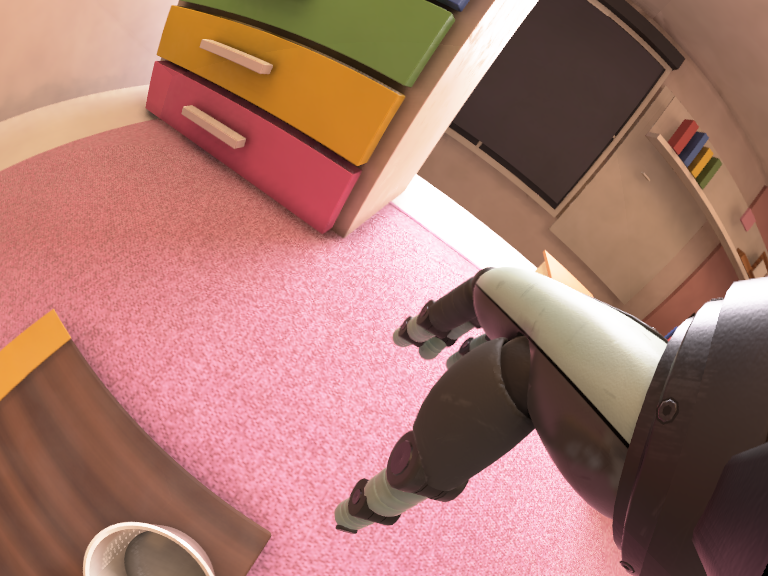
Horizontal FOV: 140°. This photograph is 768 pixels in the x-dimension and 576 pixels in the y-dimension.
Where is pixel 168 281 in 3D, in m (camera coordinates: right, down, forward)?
(-0.271, -0.008, 0.330)

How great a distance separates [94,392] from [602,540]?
795 millimetres

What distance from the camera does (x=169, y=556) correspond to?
130 mm

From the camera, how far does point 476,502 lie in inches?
13.07

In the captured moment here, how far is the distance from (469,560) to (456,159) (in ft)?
7.952

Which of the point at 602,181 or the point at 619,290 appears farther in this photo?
the point at 619,290

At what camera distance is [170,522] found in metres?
0.153

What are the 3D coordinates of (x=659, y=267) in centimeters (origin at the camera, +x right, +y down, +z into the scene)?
(230.3, -17.1, 190.2)

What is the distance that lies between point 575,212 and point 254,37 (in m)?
2.346

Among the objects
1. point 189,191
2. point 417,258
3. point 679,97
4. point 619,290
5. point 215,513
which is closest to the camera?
point 215,513

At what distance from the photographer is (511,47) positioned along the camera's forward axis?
1.582 metres

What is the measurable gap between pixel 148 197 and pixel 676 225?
3026 millimetres

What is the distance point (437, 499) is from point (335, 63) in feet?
1.663

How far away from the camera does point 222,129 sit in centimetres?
46.7

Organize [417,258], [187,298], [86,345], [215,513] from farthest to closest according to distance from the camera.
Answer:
[417,258]
[187,298]
[86,345]
[215,513]

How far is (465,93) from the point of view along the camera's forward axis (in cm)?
62.8

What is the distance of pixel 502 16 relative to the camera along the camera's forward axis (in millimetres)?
374

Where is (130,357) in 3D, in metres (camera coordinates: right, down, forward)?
(-0.266, 0.073, 0.247)

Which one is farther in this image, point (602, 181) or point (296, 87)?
point (602, 181)

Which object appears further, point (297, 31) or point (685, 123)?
point (685, 123)

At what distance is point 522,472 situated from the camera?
1.311 feet

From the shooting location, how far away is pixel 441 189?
2.412 meters

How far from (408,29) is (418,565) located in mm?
657
